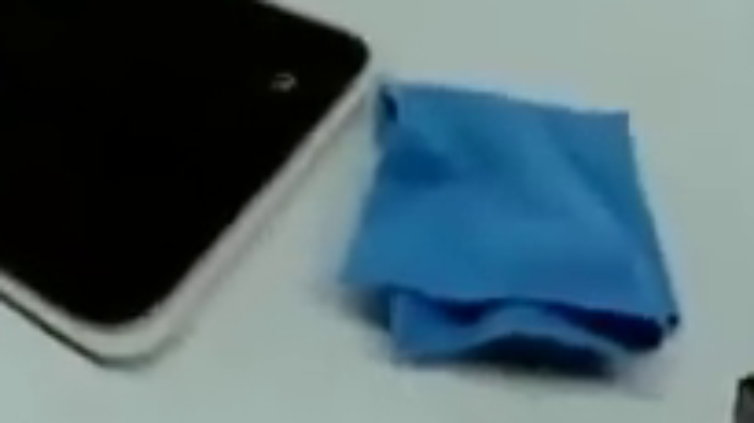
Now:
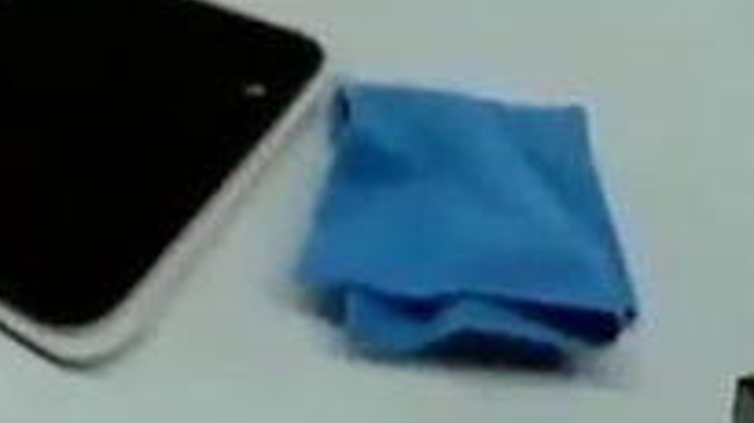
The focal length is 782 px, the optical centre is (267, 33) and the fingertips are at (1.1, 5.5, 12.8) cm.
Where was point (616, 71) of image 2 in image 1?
[650, 74]
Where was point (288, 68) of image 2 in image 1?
[331, 65]
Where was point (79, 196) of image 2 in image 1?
[118, 192]
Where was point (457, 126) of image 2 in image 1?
[502, 129]
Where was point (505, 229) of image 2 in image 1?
[550, 233]
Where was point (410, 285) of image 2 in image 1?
[457, 289]
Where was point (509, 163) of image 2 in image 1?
[553, 166]
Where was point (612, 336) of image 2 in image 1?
[654, 342]
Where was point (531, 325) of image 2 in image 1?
[576, 330]
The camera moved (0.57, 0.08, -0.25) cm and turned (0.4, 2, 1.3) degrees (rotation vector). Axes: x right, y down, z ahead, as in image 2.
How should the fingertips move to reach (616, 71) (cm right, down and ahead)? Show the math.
In image 1: (650, 74)
Lens distortion: too large to triangulate
Depth ≈ 31.2 cm
Right of the camera ≈ 14.9 cm
Down from the camera ≈ 1.6 cm
From the fingertips = (right, down, depth) - fingertips = (14.9, 1.6, 31.2) - (1.1, 5.5, 12.8) = (13.8, -3.9, 18.4) cm
Between the fingers? no
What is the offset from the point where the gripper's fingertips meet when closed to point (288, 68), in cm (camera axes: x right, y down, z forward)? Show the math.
In image 1: (331, 65)
Lens distortion: small
Corrected for the turn = (331, 65) rotated by (-0.4, -2, -1.3) degrees = (304, 69)
Shift in x = 304 - 288 = 16 px
Pixels from centre = 304 - 267 = 37 px
Depth = (focal length * move right - pixels from centre * move ahead) / shift = (782 * 0.57 - 37 * (-0.25)) / 16 = (445.74 - (-9.25)) / 16 = 454.99 / 16 = 28.4 cm
Right of the camera = (x - centre x) * depth / focal length = (288 - 267) * 28.4 / 782 = 0.8 cm
Down from the camera = (y - centre y) * depth / focal length = (68 - 33) * 28.4 / 782 = 1.3 cm
From the fingertips = (right, down, depth) - fingertips = (0.8, 1.3, 28.4) - (1.1, 5.5, 12.8) = (-0.3, -4.2, 15.6) cm
Between the fingers? no
